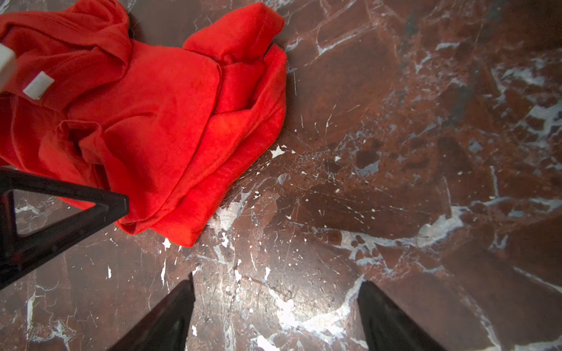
> Along the line the hand is pointing, how far ahead of the fingertips does the red t-shirt at [158, 121] lie? Reply in plain English.
The gripper's remaining advance to be level with the red t-shirt at [158, 121] is 116 millimeters.
> Would the gripper have to move left or right to meet the red t-shirt at [158, 121]? Reply in plain English.
Relative to the gripper, the red t-shirt at [158, 121] is on the left.
> Robot, how far up or down in your own frame do you need to shift to line up with the red t-shirt at [158, 121]? Reply in plain English.
Seen from the wrist camera, the red t-shirt at [158, 121] sits off the gripper axis vertically, at 49 millimeters up.
